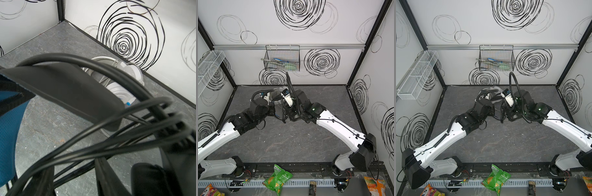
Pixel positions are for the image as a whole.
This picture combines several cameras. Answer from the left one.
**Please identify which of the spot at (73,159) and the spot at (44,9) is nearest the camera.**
the spot at (73,159)

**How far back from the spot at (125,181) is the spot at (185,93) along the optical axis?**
19.4 centimeters

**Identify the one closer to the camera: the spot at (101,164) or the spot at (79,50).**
the spot at (101,164)

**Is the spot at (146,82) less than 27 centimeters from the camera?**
no

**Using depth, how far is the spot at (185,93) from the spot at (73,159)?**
58.7 centimeters

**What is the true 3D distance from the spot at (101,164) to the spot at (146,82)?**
48.9 centimeters

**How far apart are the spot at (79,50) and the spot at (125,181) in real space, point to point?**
51.9 centimeters

